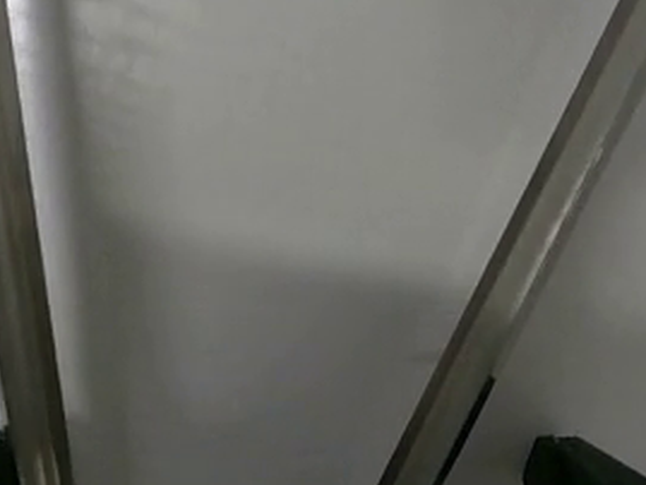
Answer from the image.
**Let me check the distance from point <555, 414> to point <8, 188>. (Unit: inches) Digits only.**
3.5

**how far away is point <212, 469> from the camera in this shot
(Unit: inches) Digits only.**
5.8

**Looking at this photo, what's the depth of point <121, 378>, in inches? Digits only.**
5.7

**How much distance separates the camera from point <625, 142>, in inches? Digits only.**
5.4

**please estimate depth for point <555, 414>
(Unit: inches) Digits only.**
5.7

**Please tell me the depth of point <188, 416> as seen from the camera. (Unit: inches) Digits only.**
5.7

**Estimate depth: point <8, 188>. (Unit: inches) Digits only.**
5.4

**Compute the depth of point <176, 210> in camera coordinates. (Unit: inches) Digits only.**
5.5

